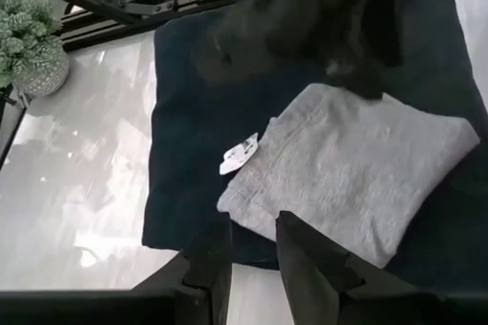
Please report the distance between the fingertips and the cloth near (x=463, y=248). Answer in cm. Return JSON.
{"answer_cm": 18}
